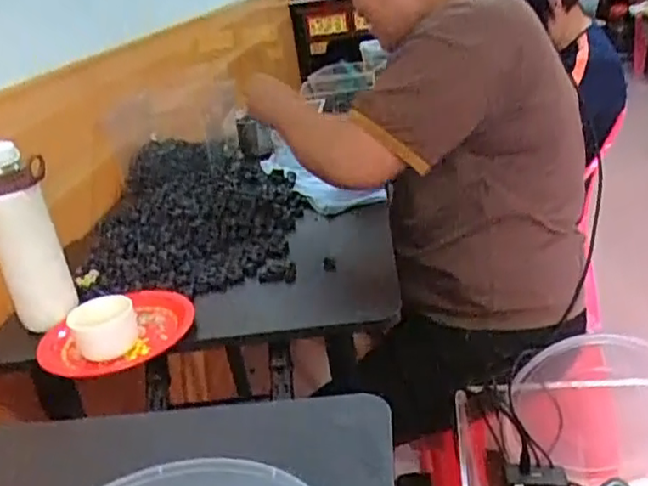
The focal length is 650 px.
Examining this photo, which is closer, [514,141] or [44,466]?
[44,466]

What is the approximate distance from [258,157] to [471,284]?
0.58 metres

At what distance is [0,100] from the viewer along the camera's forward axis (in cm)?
111.2

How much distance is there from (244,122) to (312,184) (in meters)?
0.23

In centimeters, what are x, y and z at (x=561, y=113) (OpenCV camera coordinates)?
(35.0, -19.1, 94.9)

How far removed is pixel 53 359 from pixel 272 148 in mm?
735

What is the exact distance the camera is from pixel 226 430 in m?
0.62

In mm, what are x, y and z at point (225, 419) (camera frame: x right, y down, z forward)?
(-92, 165, 616)

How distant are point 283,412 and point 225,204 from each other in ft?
1.57

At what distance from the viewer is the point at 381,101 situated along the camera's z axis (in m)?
0.84

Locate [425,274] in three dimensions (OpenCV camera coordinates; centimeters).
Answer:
(15.6, 4.7, 99.2)

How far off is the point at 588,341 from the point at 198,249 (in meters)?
0.53

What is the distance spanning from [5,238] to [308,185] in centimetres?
55.6

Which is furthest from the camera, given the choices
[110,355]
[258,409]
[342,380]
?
[342,380]

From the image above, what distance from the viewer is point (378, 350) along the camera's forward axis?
102.6 cm

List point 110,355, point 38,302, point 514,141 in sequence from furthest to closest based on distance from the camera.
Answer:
point 514,141
point 38,302
point 110,355

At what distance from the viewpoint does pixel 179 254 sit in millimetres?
894

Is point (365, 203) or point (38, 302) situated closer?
point (38, 302)

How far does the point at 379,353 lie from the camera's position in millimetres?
1032

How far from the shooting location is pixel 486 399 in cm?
79.1

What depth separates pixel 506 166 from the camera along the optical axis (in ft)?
2.96

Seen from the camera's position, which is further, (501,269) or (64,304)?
(501,269)

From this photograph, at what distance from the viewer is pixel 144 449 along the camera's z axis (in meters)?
0.63
